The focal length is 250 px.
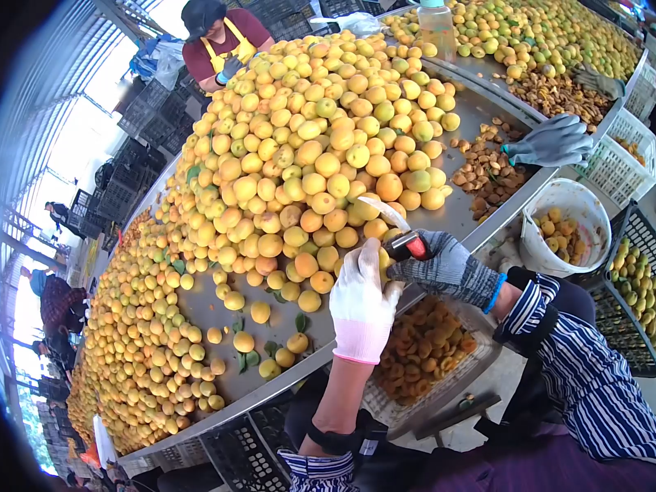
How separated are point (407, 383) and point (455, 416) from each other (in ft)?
0.704

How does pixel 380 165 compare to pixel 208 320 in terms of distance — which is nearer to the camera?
pixel 380 165

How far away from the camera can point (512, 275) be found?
50.5 cm

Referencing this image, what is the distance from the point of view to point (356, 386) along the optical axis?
10.65 inches

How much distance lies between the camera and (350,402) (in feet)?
0.877

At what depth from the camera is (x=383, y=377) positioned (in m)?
0.693

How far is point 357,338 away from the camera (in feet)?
0.884

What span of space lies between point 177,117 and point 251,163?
1985 millimetres

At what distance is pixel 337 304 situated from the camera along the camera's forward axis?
0.287m

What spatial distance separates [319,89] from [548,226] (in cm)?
73.8

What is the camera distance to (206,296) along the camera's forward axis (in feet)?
2.138

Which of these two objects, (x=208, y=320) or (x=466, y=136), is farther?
(x=208, y=320)

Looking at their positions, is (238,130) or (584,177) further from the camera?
(584,177)

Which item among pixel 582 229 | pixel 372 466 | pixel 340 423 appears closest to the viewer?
pixel 340 423

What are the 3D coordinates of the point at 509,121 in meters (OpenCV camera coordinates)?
(0.408, -0.298, 0.415)

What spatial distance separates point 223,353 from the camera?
1.798ft

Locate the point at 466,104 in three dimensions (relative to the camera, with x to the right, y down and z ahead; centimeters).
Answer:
(33.9, -36.7, 49.4)

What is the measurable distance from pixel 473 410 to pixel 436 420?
12.7cm

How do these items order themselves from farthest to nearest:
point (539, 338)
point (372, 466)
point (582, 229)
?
1. point (582, 229)
2. point (372, 466)
3. point (539, 338)

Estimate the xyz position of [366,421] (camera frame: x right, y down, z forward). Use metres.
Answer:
(0.046, 0.239, 0.280)

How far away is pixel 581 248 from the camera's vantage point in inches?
19.16

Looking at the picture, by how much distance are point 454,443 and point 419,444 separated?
118 millimetres

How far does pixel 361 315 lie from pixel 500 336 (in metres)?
0.206
